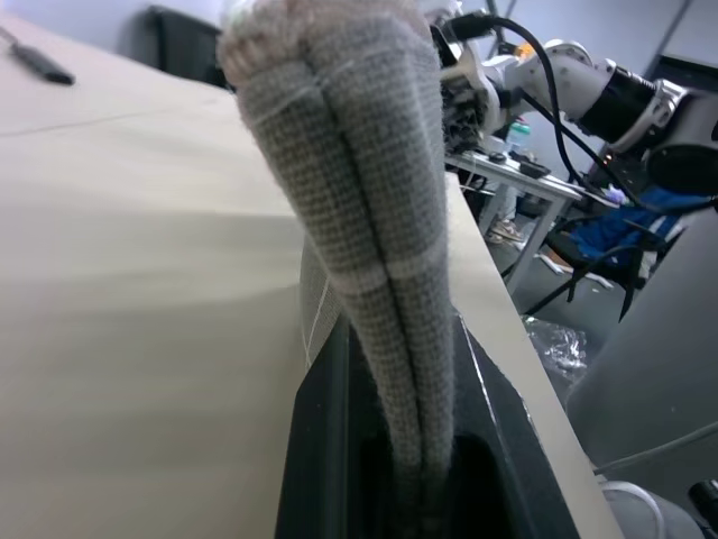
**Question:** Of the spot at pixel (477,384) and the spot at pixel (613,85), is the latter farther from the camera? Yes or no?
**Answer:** yes

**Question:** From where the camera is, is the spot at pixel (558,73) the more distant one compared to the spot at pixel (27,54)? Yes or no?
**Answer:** no

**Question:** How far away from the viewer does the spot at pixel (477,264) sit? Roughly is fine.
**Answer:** 386mm

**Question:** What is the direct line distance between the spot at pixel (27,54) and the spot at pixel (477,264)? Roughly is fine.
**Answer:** 514mm

